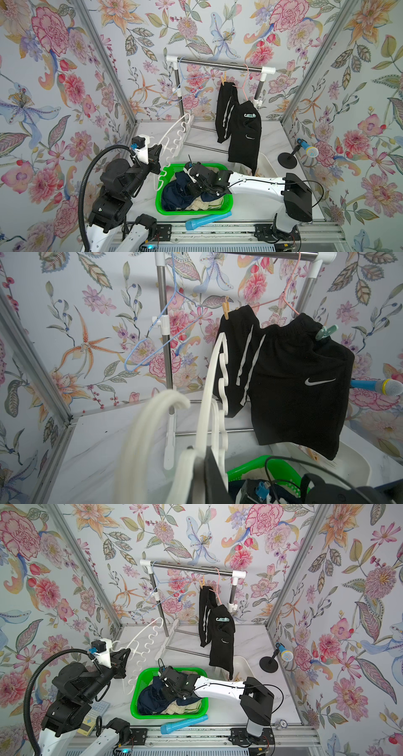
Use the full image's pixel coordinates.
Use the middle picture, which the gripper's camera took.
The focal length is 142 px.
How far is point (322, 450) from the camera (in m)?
0.421
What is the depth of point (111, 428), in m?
0.559
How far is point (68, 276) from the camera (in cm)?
42.3
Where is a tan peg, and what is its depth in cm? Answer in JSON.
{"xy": [226, 309], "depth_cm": 52.3}
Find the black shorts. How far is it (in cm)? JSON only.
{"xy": [294, 387], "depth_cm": 41.2}
